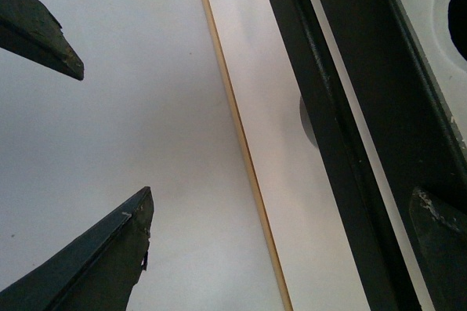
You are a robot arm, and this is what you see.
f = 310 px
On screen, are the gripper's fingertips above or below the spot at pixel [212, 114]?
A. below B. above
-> A
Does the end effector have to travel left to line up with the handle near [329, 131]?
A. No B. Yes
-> A
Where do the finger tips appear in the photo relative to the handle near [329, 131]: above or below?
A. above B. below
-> B
